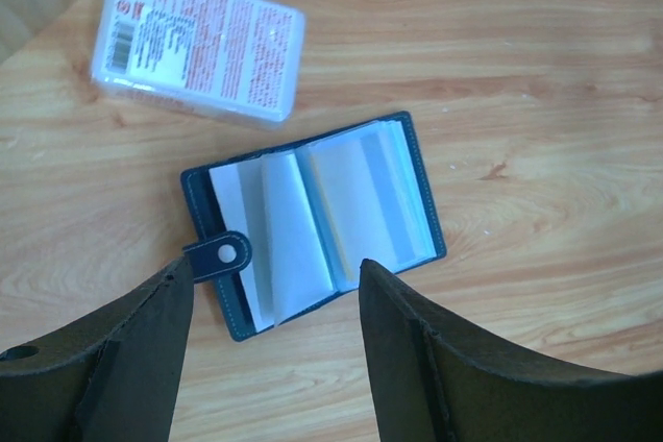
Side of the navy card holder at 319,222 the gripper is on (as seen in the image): left
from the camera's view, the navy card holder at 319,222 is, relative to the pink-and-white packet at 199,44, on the right.
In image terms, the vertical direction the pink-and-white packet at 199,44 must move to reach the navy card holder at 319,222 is down.
